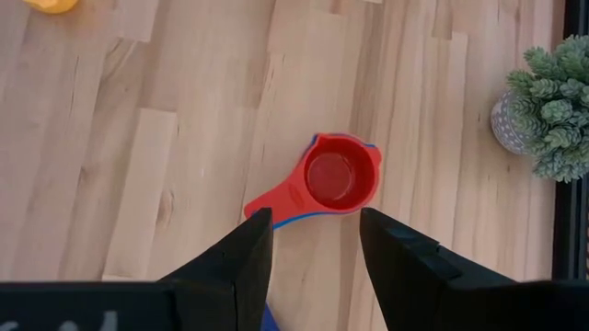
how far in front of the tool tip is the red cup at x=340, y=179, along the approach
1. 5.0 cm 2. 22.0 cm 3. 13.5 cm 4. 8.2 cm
2. 22.0 cm
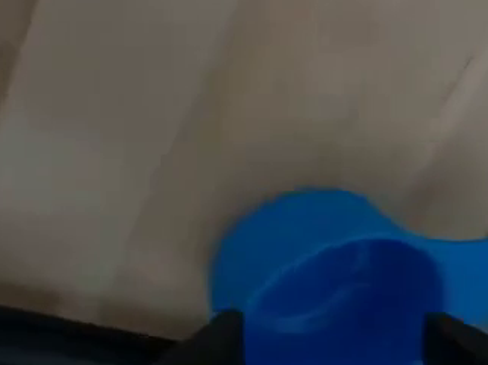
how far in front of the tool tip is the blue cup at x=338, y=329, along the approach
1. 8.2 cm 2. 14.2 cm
1. 8.2 cm
